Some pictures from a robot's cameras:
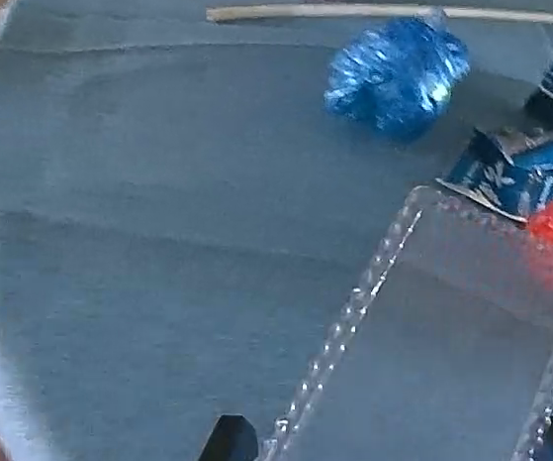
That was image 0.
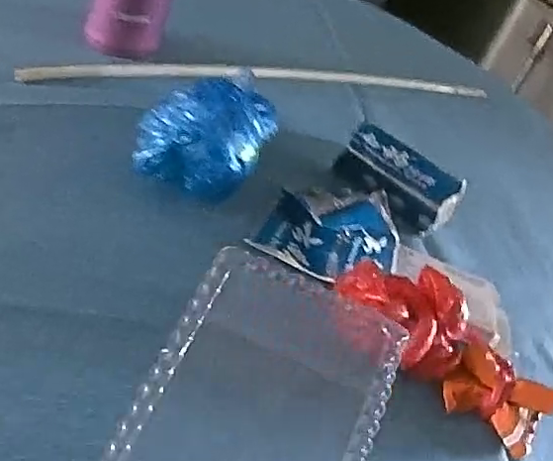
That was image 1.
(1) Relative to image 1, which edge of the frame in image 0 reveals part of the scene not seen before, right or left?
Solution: left
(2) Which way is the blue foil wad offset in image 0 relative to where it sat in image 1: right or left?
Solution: right
